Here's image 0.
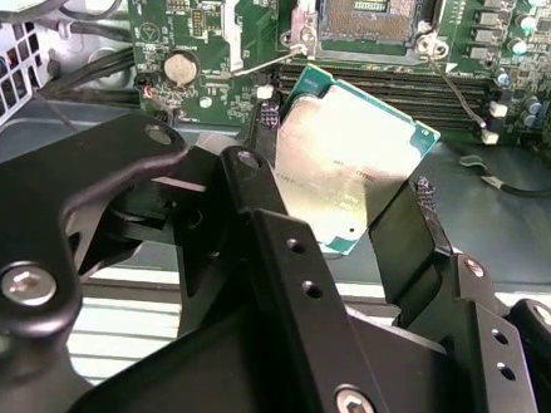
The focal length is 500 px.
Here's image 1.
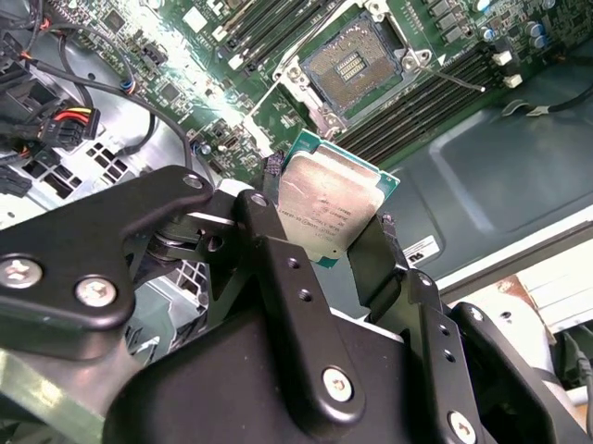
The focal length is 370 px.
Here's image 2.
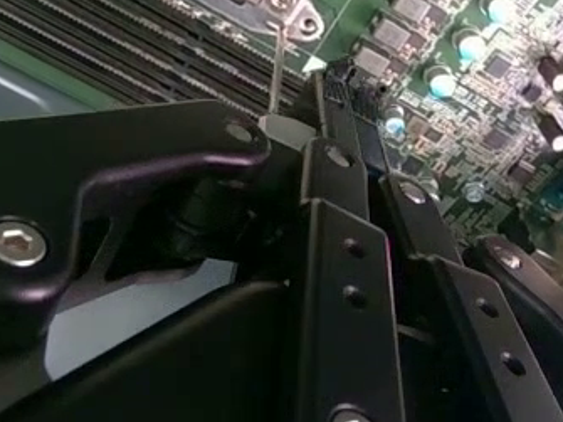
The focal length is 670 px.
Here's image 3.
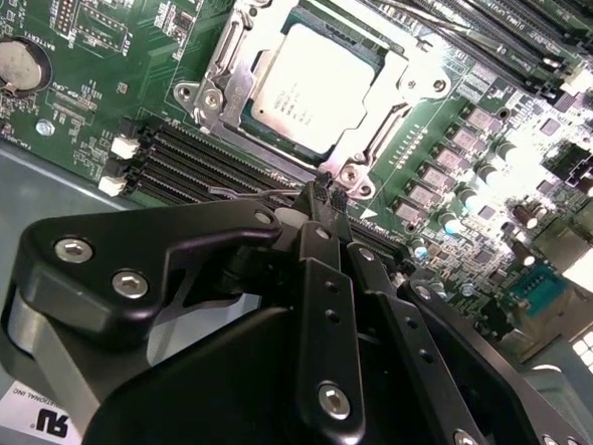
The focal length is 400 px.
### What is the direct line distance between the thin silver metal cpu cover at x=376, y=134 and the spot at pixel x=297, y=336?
Close to 0.121 meters.

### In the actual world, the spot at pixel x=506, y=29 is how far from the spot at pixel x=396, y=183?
Roughly 0.075 meters.

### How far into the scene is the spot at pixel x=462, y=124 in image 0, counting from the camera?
0.323 meters or so.

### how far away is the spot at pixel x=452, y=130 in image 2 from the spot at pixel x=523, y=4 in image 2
Straight line: 0.047 meters.

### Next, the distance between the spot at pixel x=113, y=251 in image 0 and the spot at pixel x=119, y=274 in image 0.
~0.113 meters

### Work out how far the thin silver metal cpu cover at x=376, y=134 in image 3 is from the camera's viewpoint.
The camera is 0.175 meters from the thin silver metal cpu cover at x=376, y=134 in image 3.

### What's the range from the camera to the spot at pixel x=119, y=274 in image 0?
It's 0.219 meters away.

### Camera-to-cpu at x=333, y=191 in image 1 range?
Maybe 0.144 meters.

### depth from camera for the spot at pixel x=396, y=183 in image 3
0.192 meters or so.

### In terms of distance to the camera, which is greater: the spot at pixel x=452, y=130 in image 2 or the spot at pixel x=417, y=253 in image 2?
The spot at pixel x=452, y=130 in image 2 is farther.

